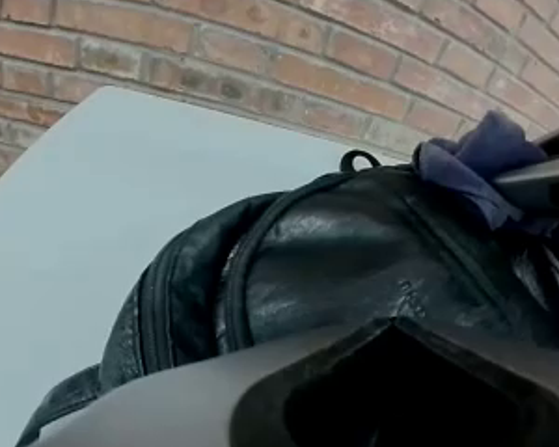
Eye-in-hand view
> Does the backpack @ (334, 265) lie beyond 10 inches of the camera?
nope
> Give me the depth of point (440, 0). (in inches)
11.5
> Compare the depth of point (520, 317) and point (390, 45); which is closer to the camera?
point (520, 317)
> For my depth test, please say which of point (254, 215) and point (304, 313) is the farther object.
point (254, 215)
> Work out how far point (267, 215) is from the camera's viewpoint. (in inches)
6.5
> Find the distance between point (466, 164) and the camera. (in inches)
6.6
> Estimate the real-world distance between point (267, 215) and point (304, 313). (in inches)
2.4
